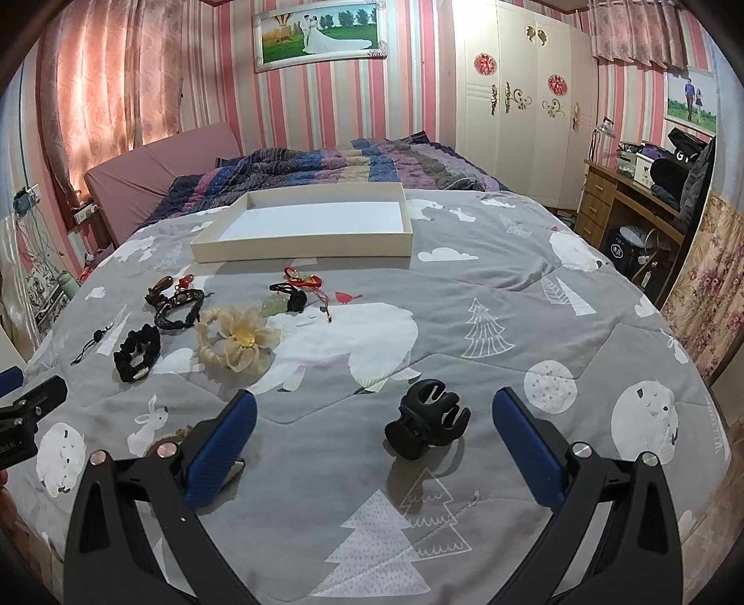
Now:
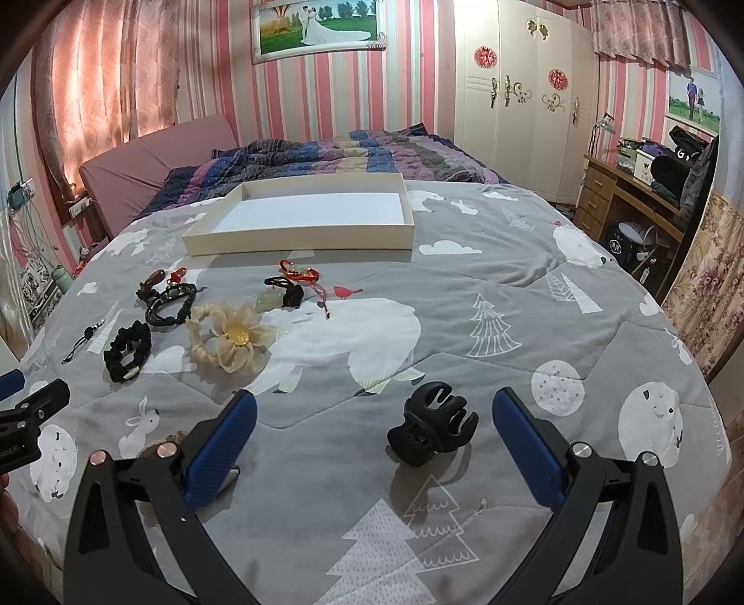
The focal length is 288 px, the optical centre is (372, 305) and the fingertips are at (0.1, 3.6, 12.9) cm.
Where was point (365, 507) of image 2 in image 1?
[363, 497]
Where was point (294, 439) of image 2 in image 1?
[297, 434]
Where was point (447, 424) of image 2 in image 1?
[441, 419]
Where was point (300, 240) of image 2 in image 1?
[303, 248]
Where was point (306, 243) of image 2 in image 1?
[309, 251]
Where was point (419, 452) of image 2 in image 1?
[414, 445]
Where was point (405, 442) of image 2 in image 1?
[401, 435]
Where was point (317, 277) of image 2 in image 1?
[320, 283]
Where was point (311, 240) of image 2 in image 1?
[314, 248]
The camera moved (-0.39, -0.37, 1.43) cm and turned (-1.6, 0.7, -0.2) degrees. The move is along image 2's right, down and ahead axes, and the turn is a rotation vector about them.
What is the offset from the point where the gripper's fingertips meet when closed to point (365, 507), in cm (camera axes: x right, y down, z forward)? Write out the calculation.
Same point in image 1: (363, 497)
Lens distortion: too large to triangulate
Estimated depth ≈ 14.1 cm
Right of the camera ≈ -0.4 cm
Down from the camera ≈ 12.1 cm
From the fingertips = (right, down, depth) - fingertips = (-0.4, 12.1, 14.1) - (0.1, 3.6, 12.9) = (-0.5, 8.5, 1.2) cm
Is that point where the fingertips would close? no
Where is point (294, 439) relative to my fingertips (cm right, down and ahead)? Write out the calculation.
Same point in image 1: (297, 434)
Lens distortion: too large to triangulate
Estimated depth ≈ 17.6 cm
Right of the camera ≈ -5.3 cm
Down from the camera ≈ 9.1 cm
From the fingertips = (right, down, depth) - fingertips = (-5.3, 9.1, 17.6) - (0.1, 3.6, 12.9) = (-5.4, 5.5, 4.7) cm
Is that point where the fingertips would close? no
